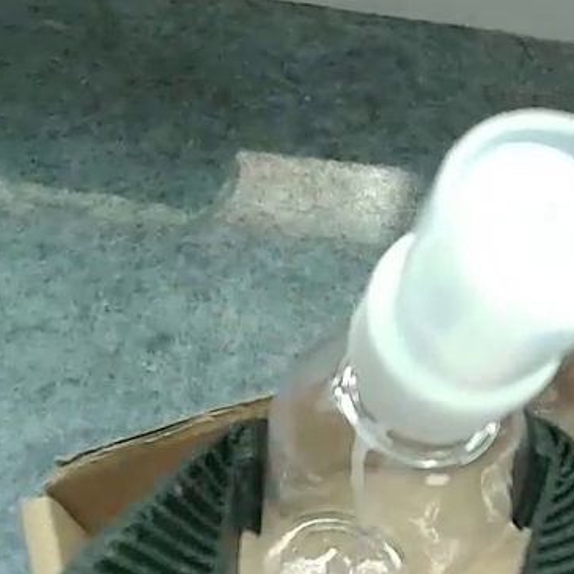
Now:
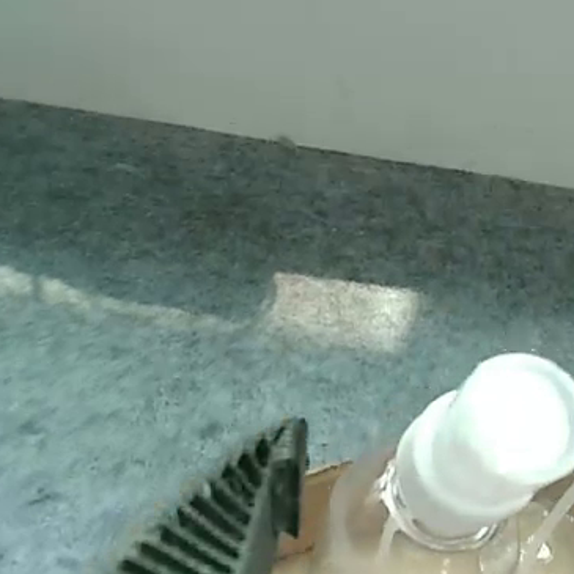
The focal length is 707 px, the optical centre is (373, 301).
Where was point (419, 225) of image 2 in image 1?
[409, 91]
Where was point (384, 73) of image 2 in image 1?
out of view
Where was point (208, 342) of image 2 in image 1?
[156, 235]
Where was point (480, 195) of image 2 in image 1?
[482, 55]
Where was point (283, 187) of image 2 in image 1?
[246, 48]
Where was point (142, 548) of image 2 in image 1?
on the gripper
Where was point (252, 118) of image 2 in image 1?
out of view
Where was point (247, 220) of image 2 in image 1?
[202, 89]
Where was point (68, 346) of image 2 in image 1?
out of view
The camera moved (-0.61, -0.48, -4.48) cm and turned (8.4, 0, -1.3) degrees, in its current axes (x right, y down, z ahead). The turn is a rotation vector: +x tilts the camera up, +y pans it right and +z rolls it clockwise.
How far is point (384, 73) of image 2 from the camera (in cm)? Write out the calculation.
Same point in image 1: out of view, so can't triangulate
Depth by eye: about 34.4 cm
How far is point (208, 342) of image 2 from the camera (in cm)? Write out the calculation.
Same point in image 1: (156, 235)
Lens distortion: small
Corrected for the turn = (156, 235) rotated by (-8.4, 0, 1.3) degrees = (157, 334)
Parallax in x = 157 - 208 = -51 px
Pixels from centre = 157 - 373 = -216 px
Depth = (focal length * move right - pixels from centre * move ahead) / parallax = (707 * (-0.61) - (-216) * (-4.48)) / (-51) = (-431.27 - 967.68) / (-51) = -1398.95 / (-51) = 27.4 cm
